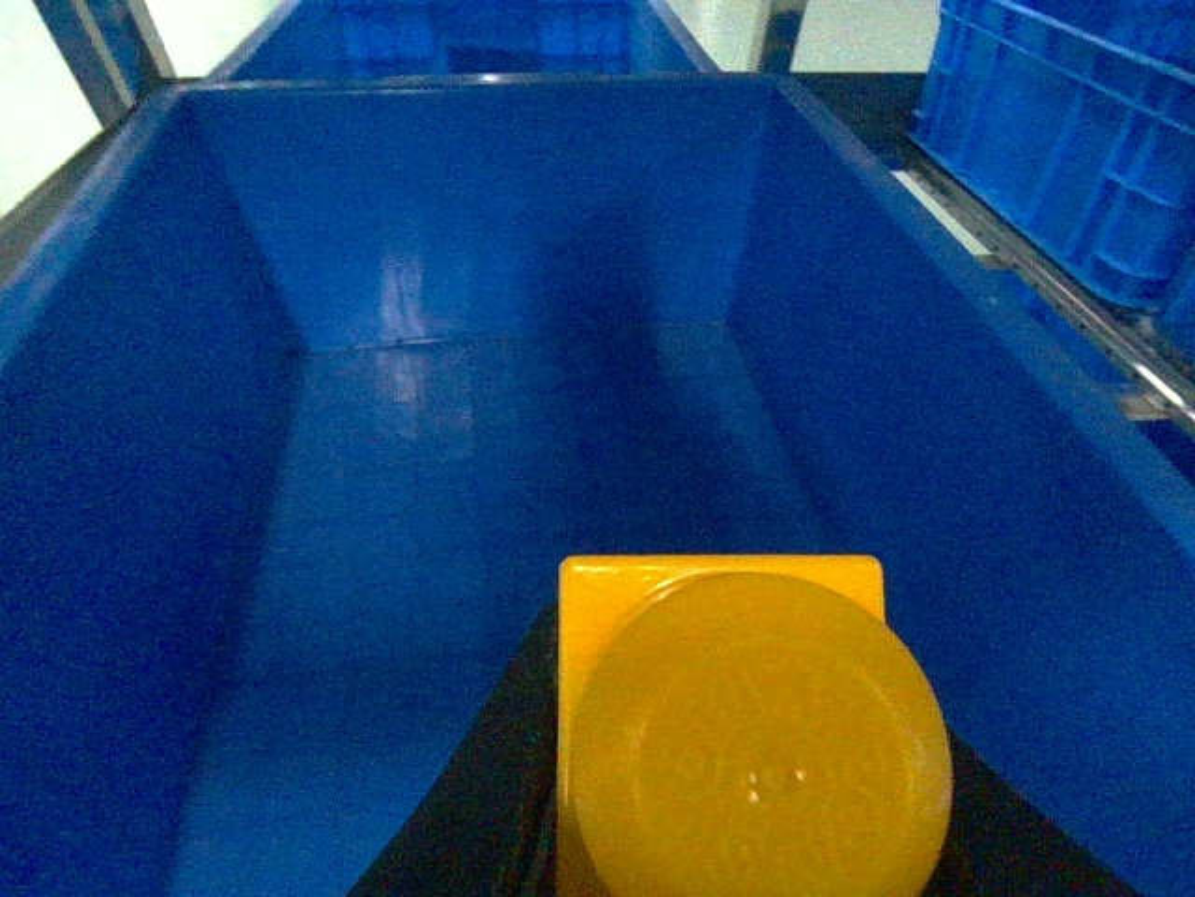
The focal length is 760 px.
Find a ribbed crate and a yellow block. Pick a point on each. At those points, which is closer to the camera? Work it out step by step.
Ribbed crate: at (1065, 133), depth ≈ 63.3 cm
Yellow block: at (747, 731), depth ≈ 6.3 cm
Compare the depths: 6.3 < 63.3
Answer: yellow block
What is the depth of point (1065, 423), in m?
0.230
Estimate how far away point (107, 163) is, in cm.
34.1
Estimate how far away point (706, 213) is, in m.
0.488
